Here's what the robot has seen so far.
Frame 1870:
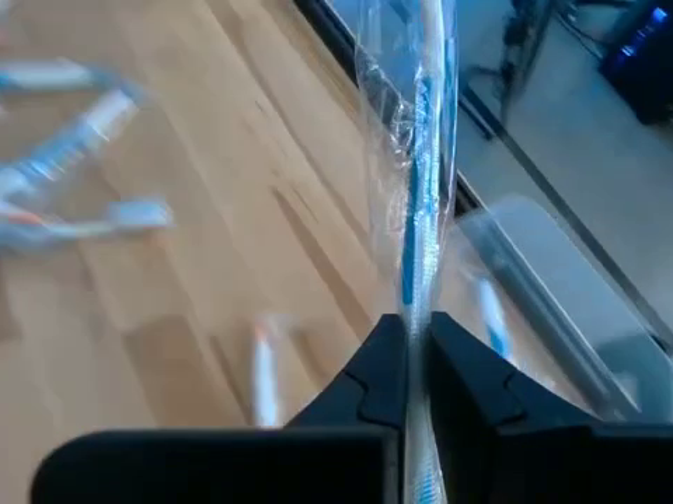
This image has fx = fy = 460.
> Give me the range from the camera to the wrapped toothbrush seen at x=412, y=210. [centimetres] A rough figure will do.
Around 12 centimeters
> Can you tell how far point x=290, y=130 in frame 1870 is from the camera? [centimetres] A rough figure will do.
Around 40 centimeters
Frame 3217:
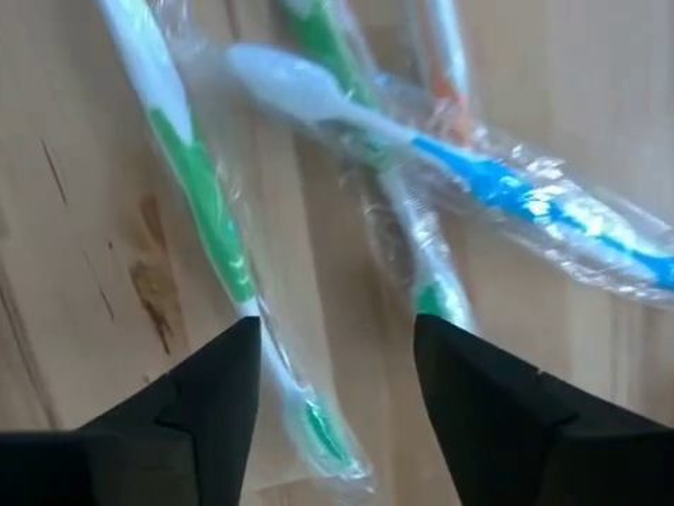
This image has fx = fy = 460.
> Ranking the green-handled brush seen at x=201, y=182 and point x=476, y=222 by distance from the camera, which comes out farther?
Point x=476, y=222
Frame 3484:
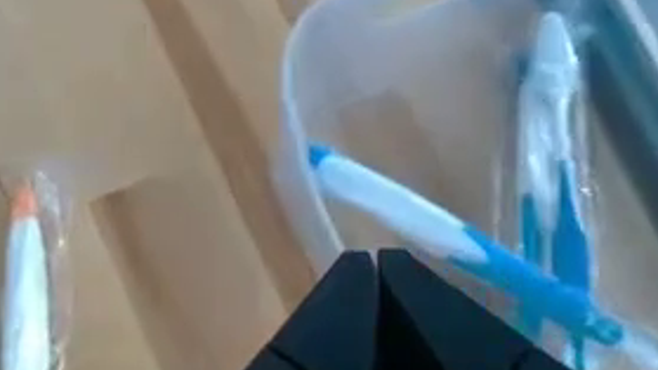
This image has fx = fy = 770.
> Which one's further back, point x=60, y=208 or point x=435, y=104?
Point x=435, y=104
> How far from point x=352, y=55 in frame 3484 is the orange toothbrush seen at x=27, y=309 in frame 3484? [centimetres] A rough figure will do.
Around 14 centimeters
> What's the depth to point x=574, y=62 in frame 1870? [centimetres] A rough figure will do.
Around 240 centimeters
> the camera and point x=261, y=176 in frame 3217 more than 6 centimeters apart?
Yes
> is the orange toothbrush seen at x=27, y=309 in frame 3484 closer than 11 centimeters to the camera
No
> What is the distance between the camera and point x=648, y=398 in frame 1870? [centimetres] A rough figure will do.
Around 30 centimeters
